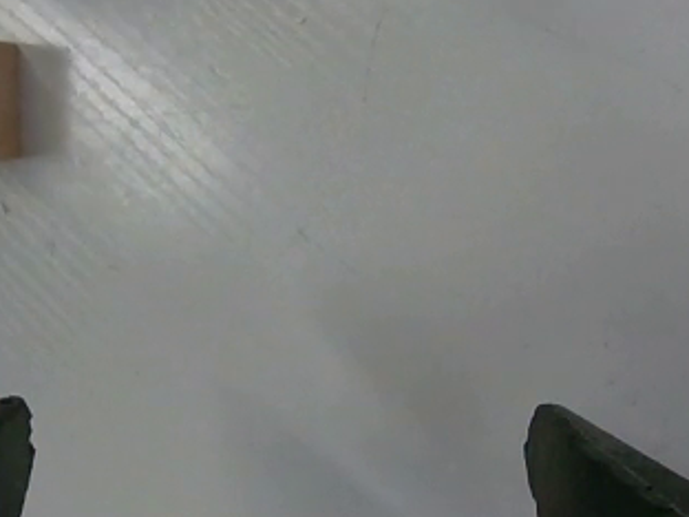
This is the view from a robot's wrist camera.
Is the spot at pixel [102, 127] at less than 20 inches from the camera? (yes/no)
Yes.

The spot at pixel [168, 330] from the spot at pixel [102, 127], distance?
2.2 inches.

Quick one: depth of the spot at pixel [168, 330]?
9.1 inches.

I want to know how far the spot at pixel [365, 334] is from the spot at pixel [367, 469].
1.5 inches.

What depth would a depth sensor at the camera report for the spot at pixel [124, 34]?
8.6 inches.

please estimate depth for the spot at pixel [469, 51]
8.0 inches.

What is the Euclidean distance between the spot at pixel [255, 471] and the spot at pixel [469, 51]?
4.8 inches.

